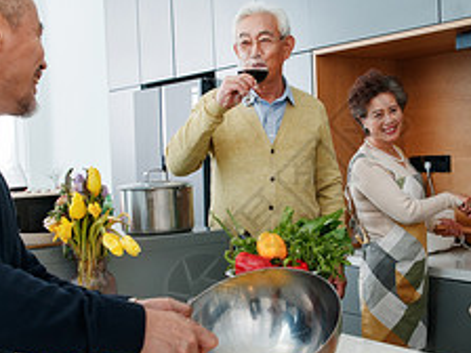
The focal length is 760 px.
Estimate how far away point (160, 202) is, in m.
2.475
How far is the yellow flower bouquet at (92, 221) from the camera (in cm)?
183.1
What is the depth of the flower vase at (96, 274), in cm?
184.4
